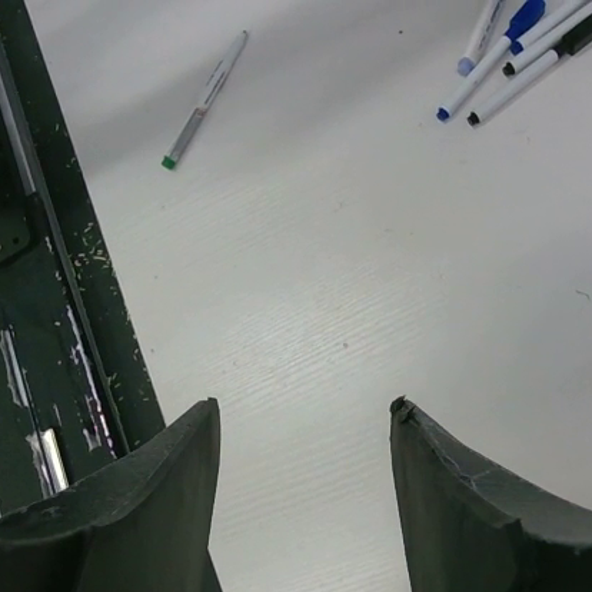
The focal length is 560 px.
If the blue cap at (519, 27) must end up exactly halfway across the photo, which way does it travel, left or right?
(a) left
(b) right

(a) left

The white pen barrel at (542, 65) should sit in the middle of the final image. Adding canvas is not allowed, only trimming: which side, left or right?
(a) left
(b) right

(a) left

With the camera's leftward direction counted as positive, is the sideways correction the gripper needs to line up with the white pen barrel at (542, 65) negative or positive?
(a) negative
(b) positive

(a) negative

